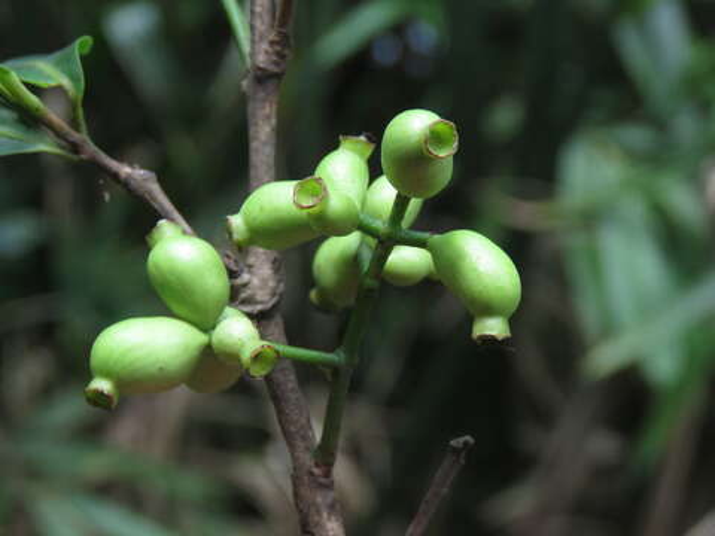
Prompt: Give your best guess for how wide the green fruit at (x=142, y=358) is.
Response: 0.7 centimetres

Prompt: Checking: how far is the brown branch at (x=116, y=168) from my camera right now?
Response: 12.7 centimetres

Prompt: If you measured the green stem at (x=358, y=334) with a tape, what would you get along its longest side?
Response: 2.6 centimetres

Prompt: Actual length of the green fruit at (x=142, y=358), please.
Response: 1.3 centimetres

